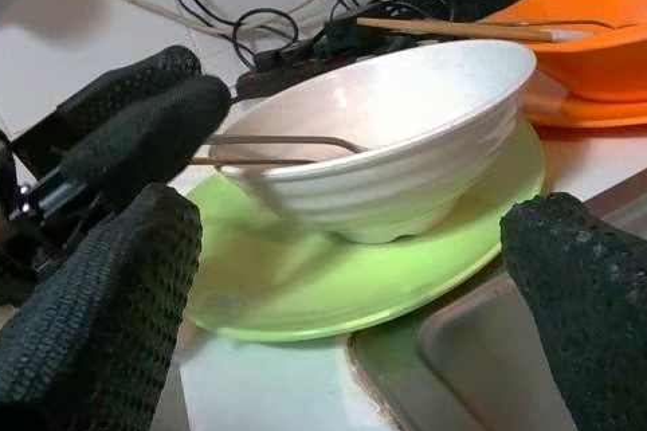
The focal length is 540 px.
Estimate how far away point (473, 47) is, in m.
0.283
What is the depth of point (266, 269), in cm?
26.9
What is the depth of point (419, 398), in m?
0.178
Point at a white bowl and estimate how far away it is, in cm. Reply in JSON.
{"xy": [434, 109], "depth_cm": 30.3}
